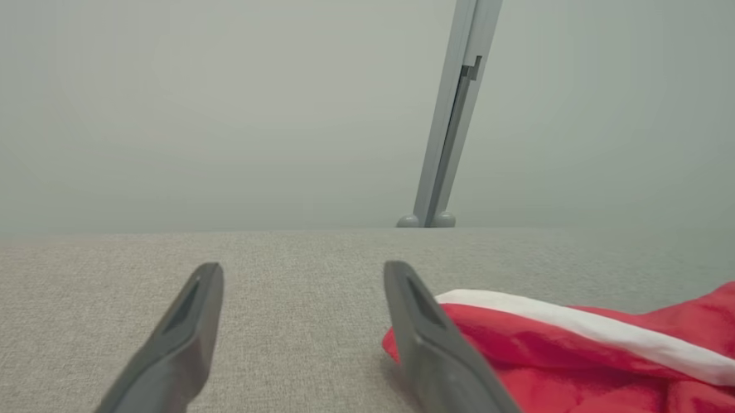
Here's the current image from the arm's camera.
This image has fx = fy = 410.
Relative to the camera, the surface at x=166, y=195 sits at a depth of 24.2in.
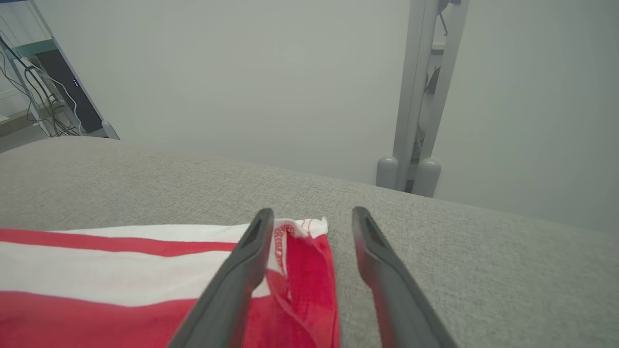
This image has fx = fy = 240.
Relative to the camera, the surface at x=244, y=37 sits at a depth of 17.7in.
